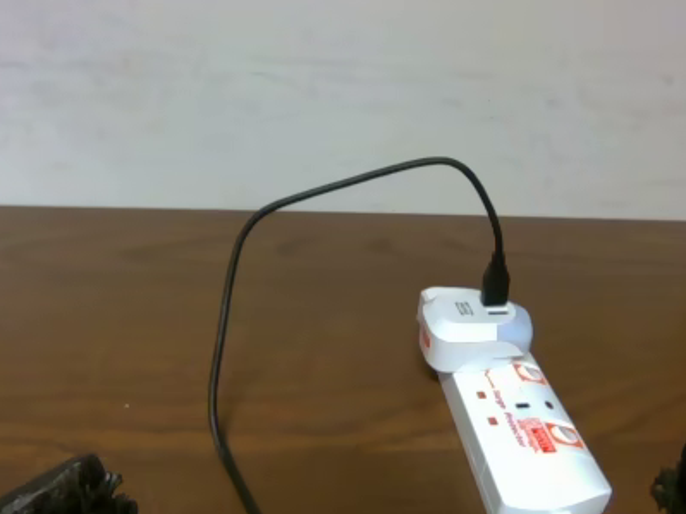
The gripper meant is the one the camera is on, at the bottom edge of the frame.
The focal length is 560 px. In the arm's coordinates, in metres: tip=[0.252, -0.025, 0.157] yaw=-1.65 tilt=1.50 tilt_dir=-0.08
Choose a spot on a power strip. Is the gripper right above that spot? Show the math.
Power strip: at (521, 440)
Where the gripper would land: below the picture
Gap right in the picture ≈ 0.083 m
Gap up in the picture ≈ 0.156 m
Picture right, in the arm's axes = (cos(yaw), sin(yaw)) = (cos(-1.65), sin(-1.65)) = (-0.079, -0.997)
Picture up, in the arm's axes = (-sin(yaw), cos(yaw)) = (0.997, -0.079)
Move = gap right * picture right + gap up * picture up = 0.083 * (-0.079, -0.997) + 0.156 * (0.997, -0.079) = (0.149, -0.095) m
New position = tip + move = (0.252, -0.025) + (0.149, -0.095) = (0.401, -0.120) m
Length of the move = sqrt(0.149^2 + (-0.095)^2) = 0.177 m
Lined up (within 0.02 m)? 0.177 >= 0.02, so no
